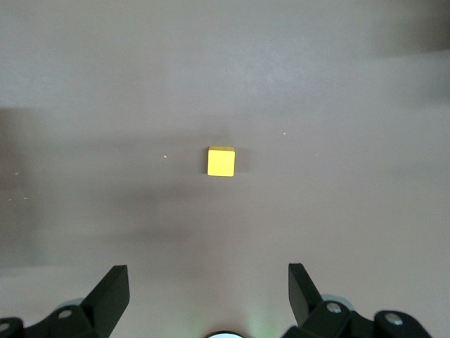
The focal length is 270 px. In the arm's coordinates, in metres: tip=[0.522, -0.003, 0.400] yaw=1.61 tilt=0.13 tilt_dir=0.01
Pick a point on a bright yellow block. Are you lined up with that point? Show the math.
Bright yellow block: at (221, 156)
Spot straight below the gripper: (219, 156)
Offset right in the image ≈ 0.003 m
Offset up in the image ≈ -0.001 m
Image right, in the arm's axes = (cos(yaw), sin(yaw)) = (cos(1.61), sin(1.61)) = (-0.039, 0.999)
Image up, in the arm's axes = (-sin(yaw), cos(yaw)) = (-0.999, -0.039)
Move = offset right × image right + offset up × image up = 0.003 × (-0.039, 0.999) + (-0.001) × (-0.999, -0.039) = (0.001, 0.003) m
New position = tip + move = (0.522, -0.003) + (0.001, 0.003) = (0.523, 0.000) m
Length of the move = √(0.001² + 0.003²) = 0.003 m
Lined up (within 0.02 m)? 0.003 < 0.02, so yes
